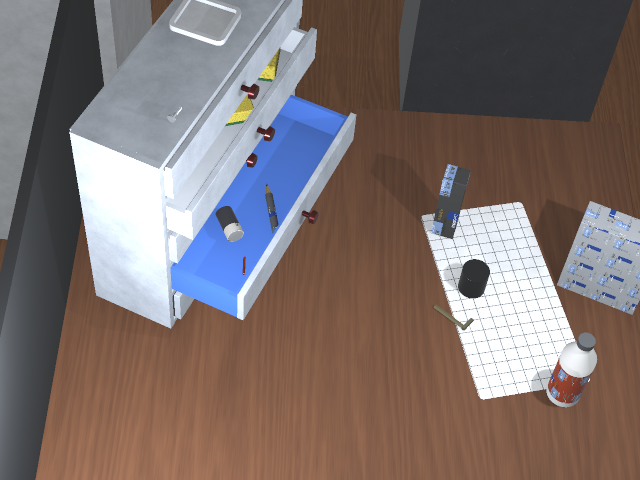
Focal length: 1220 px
- dist the marker at (x=271, y=209) to the point at (x=312, y=96) in m? Round it. Digits only.
= 1.6
- The point at (x=300, y=89) is how far from the camera in m? Round it. Digits only.
= 3.9
- Compute the depth of the battery at (x=229, y=224) in camera coordinates. (in m) Round it. Digits only.
= 2.2
- Which is nearest the camera out of the marker at (x=271, y=209) and the point at (x=133, y=198)?
= point at (x=133, y=198)
- For the log: distance between the cylinder at (x=473, y=278) and the point at (x=626, y=437) in m? Round it. Digits only.
= 0.4
- The battery at (x=229, y=224) from the point at (x=133, y=198), distance in m? Round it. Digits only.
= 0.3
- Given the point at (x=312, y=96) and the cylinder at (x=473, y=278), return the one farther from the camera.
= point at (x=312, y=96)
- how far away is the point at (x=565, y=151) from the box at (x=450, y=201)
(in m) Round it. Digits only.
= 0.4
